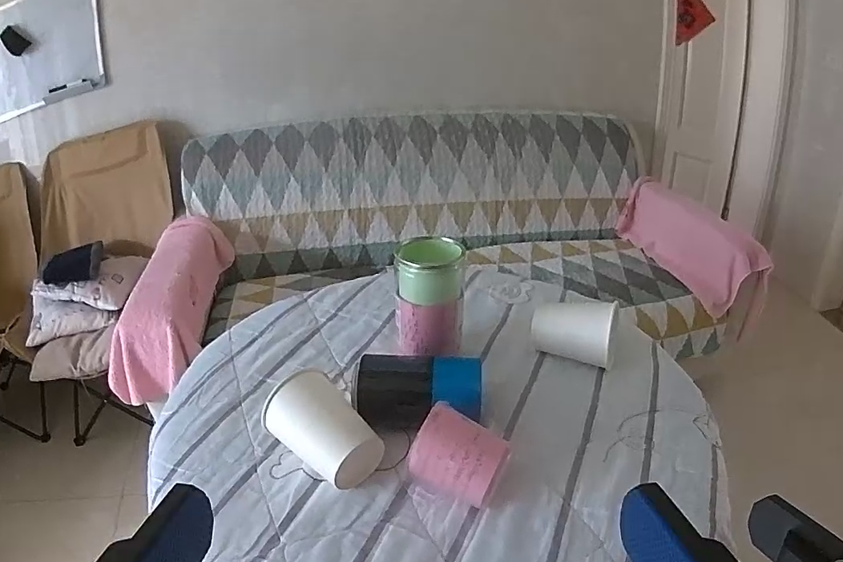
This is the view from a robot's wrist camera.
> Let's figure out how wide the pink cup at (457, 455) is.
7 centimetres
> Let's figure out how wide the white paper cup at (310, 416) is.
6 centimetres
> Can you tell how far the pink cup at (457, 455) is from the camera?
35 centimetres
> Along whichever side is longest, how long is the white paper cup at (310, 416)?
10 centimetres
> Tell me how far into the scene the white paper cup at (310, 416) sits, measured from the camera.
38 centimetres
